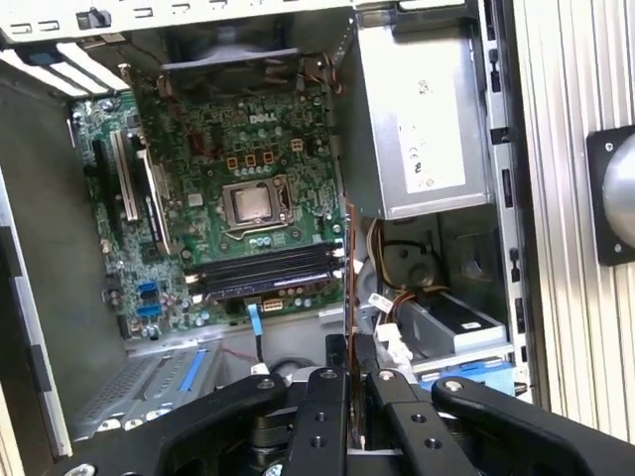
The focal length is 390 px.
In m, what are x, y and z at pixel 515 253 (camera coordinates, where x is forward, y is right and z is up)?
(0.275, 0.139, -0.008)

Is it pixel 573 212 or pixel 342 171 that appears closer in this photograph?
pixel 342 171

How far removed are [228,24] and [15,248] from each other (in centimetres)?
19.3

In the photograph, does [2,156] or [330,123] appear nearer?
[2,156]

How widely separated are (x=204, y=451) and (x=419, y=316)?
0.29m

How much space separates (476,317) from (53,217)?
35.6cm

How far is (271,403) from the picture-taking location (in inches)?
4.22

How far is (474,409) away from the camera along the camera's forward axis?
103 mm

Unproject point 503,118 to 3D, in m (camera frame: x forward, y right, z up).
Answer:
(0.264, 0.126, 0.084)

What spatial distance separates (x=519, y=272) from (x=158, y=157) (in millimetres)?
302

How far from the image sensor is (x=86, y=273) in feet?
1.18

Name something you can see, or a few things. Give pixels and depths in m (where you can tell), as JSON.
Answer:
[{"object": "processor socket", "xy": [252, 204], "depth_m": 0.398}, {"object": "thin strip", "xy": [350, 269]}]

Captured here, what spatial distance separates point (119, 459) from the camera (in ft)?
0.26

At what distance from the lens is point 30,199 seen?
29.5 centimetres

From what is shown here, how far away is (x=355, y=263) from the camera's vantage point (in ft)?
1.38

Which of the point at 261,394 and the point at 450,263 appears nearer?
the point at 261,394

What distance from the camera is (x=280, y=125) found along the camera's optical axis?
39.8 cm

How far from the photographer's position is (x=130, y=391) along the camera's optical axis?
0.32 m
